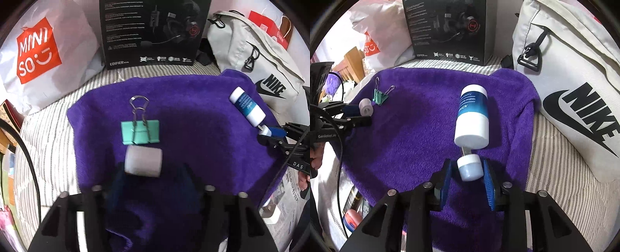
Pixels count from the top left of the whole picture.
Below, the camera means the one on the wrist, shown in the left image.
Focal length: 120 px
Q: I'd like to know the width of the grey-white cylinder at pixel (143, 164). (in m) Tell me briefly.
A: The grey-white cylinder at pixel (143, 164): about 0.033m.
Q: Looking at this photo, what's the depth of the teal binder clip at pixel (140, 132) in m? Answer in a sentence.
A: That's 0.130m.
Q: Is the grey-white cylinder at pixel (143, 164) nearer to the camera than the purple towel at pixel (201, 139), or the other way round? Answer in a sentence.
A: The grey-white cylinder is nearer.
